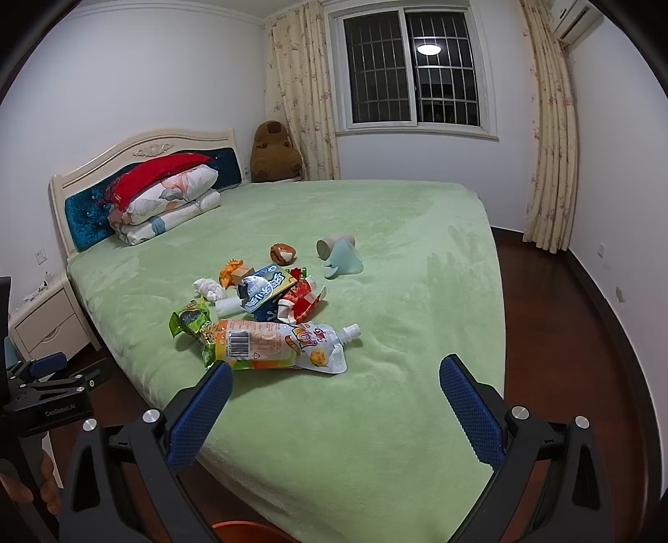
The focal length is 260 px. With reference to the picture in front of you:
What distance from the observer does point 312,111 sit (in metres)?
2.10

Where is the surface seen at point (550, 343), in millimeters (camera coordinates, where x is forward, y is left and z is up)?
(935, -1082, -269)

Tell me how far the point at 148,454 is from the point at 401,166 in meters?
2.52

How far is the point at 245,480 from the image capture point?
0.639 ft

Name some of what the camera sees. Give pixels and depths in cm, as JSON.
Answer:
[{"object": "pale blue cup", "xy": [344, 262], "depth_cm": 47.8}, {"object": "drink pouch", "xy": [283, 347], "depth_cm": 25.8}, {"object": "green bag", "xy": [190, 320], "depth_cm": 30.4}]

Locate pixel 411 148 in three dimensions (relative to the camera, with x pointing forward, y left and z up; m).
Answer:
(2.037, -0.690, 1.308)

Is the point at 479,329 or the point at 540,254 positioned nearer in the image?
the point at 479,329

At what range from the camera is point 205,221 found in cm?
117.8

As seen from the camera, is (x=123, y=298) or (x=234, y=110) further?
(x=234, y=110)

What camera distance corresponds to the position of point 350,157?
2330 millimetres

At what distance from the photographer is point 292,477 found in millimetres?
178

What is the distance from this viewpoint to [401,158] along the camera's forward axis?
2116 millimetres

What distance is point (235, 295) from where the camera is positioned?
0.46 metres

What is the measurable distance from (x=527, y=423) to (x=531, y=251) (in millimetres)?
2538

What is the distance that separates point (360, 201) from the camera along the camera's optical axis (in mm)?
1082

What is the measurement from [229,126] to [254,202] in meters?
1.36

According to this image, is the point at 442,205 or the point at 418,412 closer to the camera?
the point at 418,412

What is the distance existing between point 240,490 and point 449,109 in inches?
111.52
